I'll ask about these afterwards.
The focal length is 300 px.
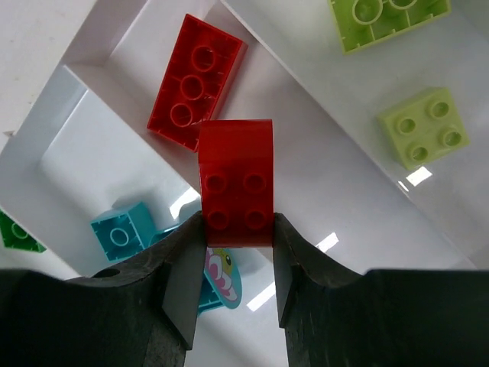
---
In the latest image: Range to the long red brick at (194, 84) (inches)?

Maybe 6.3 inches.

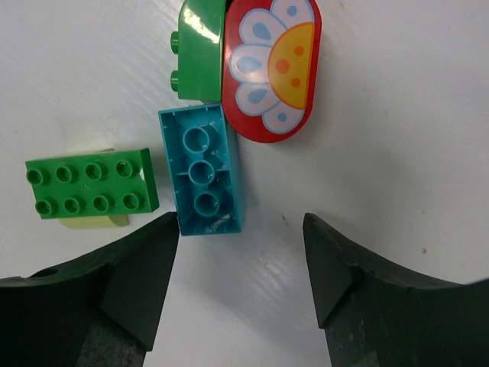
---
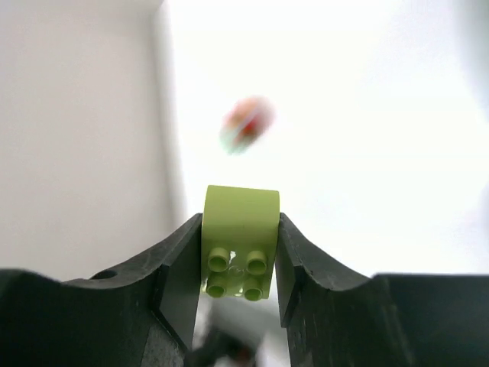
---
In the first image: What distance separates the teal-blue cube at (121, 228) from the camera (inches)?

Depth: 7.6 inches.

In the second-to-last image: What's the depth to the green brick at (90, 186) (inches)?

Approximately 5.7 inches.

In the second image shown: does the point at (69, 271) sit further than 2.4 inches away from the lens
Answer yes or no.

Yes

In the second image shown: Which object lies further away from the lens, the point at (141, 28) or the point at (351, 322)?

The farther one is the point at (141, 28).

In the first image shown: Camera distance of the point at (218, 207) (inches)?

I'd say 5.2 inches.

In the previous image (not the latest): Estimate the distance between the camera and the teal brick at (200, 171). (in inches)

About 5.7 inches.

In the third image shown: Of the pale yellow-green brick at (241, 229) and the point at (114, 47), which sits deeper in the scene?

The point at (114, 47) lies farther out.

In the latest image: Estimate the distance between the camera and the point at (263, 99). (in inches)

About 17.9 inches from the camera.

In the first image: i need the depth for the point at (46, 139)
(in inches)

That's 7.7 inches.

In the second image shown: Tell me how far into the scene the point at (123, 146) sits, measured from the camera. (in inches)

About 6.6 inches.

